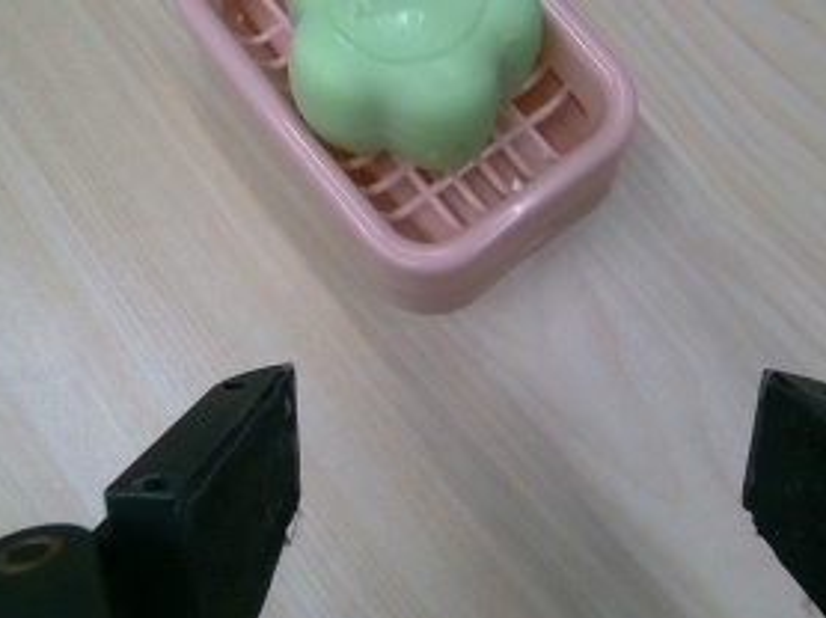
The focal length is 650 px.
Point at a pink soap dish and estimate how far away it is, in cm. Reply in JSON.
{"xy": [467, 242], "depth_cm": 16.0}
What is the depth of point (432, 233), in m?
0.184
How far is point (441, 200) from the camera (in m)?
0.181
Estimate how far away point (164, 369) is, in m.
0.186
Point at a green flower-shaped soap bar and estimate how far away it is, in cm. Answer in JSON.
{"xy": [411, 66], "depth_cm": 14.8}
